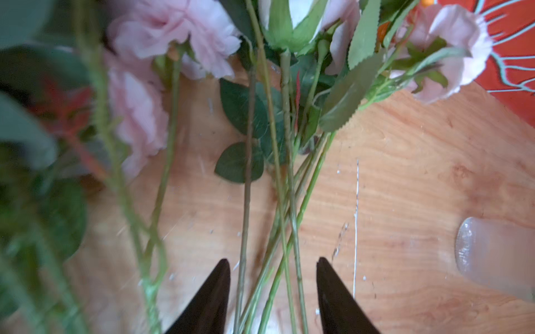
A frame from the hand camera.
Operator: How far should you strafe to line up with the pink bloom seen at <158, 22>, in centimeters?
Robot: Probably 5.5 cm left.
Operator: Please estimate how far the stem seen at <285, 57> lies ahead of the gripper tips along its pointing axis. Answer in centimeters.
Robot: 7.4 cm or so.
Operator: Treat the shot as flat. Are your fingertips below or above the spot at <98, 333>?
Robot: The fingertips appear above the spot at <98, 333> in the shot.
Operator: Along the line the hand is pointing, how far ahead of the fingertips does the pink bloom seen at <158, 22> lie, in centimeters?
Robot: Still 5.1 cm.
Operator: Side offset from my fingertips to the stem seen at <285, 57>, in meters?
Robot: Best guess: 0.010 m right.
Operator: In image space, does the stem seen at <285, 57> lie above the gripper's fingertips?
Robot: Yes.
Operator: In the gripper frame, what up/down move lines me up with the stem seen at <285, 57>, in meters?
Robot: Move the gripper 0.089 m up.
